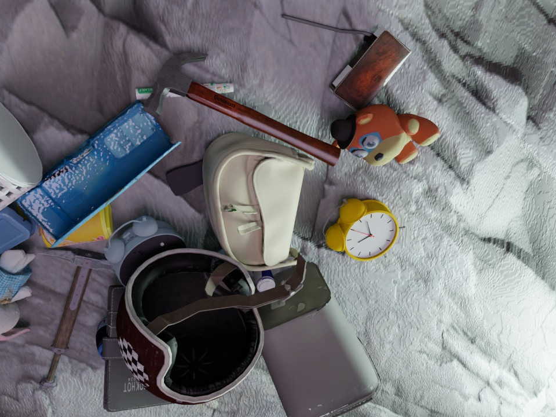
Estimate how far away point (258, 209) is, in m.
0.79
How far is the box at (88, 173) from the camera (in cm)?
75.8
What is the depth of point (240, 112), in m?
0.78
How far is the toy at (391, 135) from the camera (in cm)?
86.4
